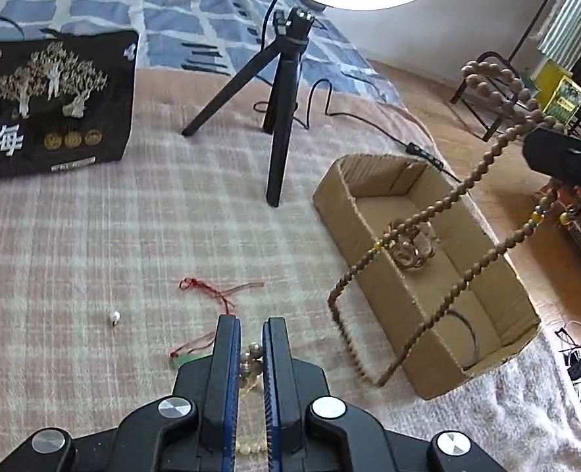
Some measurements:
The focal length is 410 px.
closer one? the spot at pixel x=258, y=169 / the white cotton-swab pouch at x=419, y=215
Can't see any white cotton-swab pouch
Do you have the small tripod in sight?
Yes
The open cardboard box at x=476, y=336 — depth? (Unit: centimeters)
41.0
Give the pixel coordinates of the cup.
No cup in this image
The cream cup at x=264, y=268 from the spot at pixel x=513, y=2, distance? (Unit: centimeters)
Not visible
